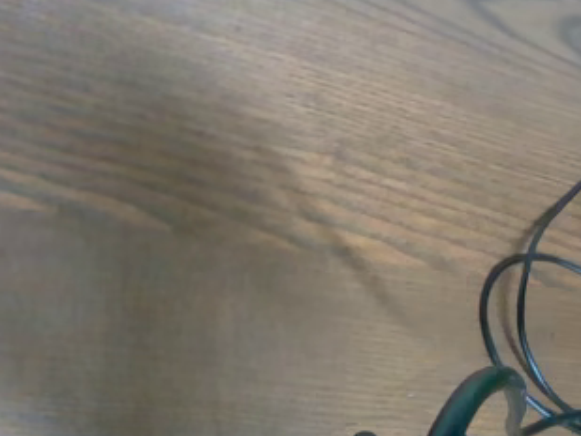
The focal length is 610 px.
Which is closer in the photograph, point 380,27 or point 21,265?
point 21,265

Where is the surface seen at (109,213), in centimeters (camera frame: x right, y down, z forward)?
(-9.8, -0.2, 36.6)

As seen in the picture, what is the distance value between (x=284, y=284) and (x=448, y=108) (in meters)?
0.19

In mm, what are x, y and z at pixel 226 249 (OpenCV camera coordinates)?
(-35, 19, 372)

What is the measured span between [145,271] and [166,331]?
36 mm

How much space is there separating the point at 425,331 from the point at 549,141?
203mm

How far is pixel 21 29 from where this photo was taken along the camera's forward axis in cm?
39.9

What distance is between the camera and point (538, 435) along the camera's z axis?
368mm

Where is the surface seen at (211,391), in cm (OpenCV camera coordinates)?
(-4.1, 9.4, 33.9)

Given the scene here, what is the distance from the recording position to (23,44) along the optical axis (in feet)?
1.30

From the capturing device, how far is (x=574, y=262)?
427 mm

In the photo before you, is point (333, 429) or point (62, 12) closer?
point (333, 429)

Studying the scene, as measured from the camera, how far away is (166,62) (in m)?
0.41

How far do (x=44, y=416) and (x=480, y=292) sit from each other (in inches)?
10.36

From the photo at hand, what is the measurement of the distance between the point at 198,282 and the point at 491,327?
7.49 inches

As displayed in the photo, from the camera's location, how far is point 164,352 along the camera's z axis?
0.34m

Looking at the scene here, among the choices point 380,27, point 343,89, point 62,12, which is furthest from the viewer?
point 380,27

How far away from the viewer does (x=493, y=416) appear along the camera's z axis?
0.37 meters

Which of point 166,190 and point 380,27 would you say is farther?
point 380,27

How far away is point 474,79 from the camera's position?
47.3 centimetres

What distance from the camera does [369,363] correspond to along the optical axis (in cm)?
36.3

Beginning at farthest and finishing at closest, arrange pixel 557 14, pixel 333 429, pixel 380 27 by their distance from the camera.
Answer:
pixel 557 14, pixel 380 27, pixel 333 429

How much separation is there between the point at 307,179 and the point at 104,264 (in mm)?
131
